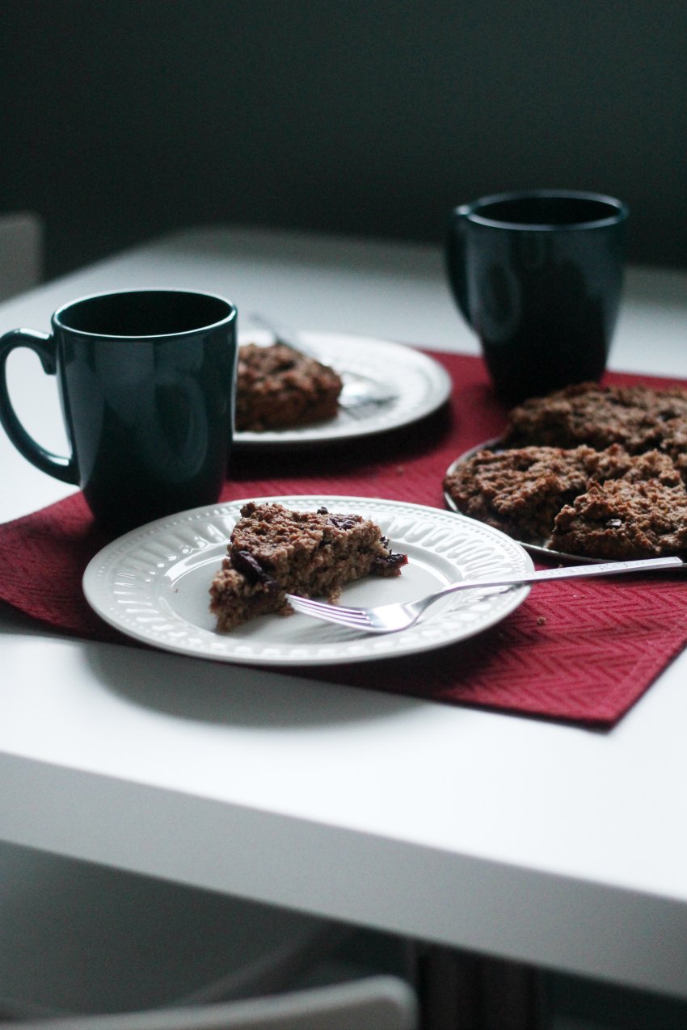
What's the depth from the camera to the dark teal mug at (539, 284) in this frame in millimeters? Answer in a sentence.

It's roughly 961 millimeters from the lens.

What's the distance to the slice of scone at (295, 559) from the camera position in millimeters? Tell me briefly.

Somewhere near 750 millimeters.

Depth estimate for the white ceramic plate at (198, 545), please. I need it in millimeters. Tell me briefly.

Depth: 787 millimeters.

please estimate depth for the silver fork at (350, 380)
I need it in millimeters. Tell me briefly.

995 millimeters, roughly.

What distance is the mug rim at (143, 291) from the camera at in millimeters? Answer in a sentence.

The depth is 857 millimeters.

